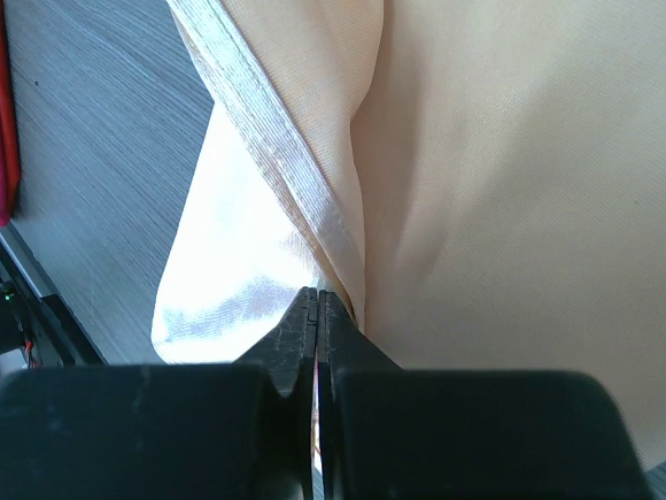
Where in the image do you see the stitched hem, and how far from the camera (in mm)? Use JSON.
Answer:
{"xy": [271, 121], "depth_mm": 99}

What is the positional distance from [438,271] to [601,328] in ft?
0.13

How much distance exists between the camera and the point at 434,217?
0.395ft

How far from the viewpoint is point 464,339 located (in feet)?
0.40

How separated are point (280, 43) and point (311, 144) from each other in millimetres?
22

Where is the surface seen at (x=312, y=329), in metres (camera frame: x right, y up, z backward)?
(-0.005, -0.019, -0.107)

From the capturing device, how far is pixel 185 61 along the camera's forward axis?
6.91 inches

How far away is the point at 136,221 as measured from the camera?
0.24m

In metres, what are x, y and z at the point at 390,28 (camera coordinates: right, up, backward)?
(0.015, 0.057, -0.115)

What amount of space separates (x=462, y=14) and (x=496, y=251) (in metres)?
0.06

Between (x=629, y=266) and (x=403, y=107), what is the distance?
0.211 ft

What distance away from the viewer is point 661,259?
0.09 meters

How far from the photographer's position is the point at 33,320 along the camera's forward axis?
40.7 cm

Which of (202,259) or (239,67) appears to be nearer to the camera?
(239,67)

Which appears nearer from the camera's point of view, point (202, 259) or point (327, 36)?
point (327, 36)

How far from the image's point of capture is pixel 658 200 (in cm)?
8.7

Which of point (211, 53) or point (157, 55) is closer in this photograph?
point (211, 53)

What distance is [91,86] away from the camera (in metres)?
0.23
